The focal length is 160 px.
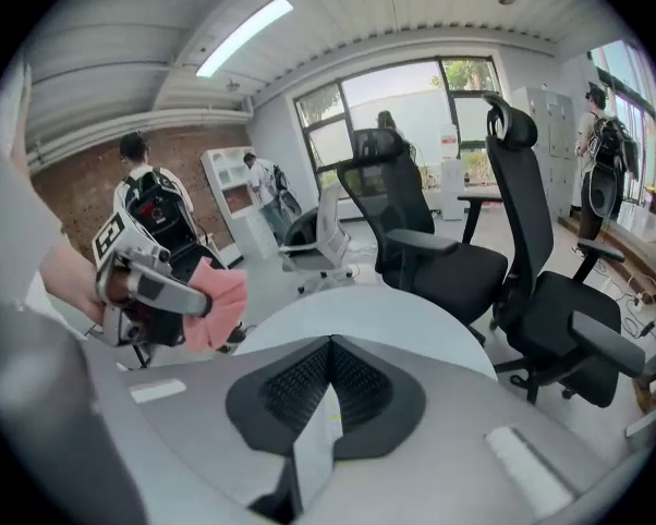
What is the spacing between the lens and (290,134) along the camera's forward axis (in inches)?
112.43

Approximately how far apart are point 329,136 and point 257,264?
294.0cm

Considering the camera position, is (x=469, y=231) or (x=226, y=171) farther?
(x=226, y=171)

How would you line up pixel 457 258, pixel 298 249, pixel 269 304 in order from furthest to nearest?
1. pixel 269 304
2. pixel 298 249
3. pixel 457 258

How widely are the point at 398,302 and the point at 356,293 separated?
10.3 centimetres

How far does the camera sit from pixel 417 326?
0.276 m

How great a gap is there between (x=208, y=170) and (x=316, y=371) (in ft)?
11.871

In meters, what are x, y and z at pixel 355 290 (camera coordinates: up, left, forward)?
(-0.071, -0.070, 0.412)

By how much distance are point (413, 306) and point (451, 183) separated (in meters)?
2.542

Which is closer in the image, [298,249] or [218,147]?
[298,249]

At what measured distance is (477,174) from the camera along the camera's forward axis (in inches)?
80.62

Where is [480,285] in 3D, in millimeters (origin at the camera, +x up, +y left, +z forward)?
(-97, -595, 504)

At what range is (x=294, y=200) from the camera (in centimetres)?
303.0

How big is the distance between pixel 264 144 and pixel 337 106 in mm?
1807

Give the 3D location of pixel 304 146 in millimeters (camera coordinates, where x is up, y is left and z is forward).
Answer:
(2474, 515, 3061)

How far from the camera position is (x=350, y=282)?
155.2 centimetres

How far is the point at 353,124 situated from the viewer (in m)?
2.580

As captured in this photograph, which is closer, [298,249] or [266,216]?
[298,249]

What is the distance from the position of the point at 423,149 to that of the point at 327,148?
191.5 centimetres

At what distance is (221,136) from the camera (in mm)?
2546

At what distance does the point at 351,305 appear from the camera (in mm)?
373

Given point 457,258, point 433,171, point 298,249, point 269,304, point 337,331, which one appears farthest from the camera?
point 433,171

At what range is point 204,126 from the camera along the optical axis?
2.183 m
